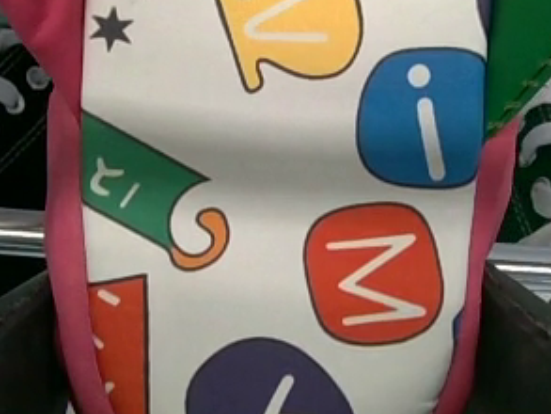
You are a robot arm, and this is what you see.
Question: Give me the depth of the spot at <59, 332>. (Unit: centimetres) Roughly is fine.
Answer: Maybe 13 centimetres.

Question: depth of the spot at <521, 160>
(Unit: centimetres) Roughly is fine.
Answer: Roughly 27 centimetres.

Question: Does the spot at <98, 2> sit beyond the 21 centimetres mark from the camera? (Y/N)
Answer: N

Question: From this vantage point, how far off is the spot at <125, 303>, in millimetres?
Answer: It's roughly 115 millimetres from the lens.

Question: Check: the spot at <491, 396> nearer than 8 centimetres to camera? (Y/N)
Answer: N

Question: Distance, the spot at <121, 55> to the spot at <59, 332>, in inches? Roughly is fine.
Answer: Roughly 2 inches.

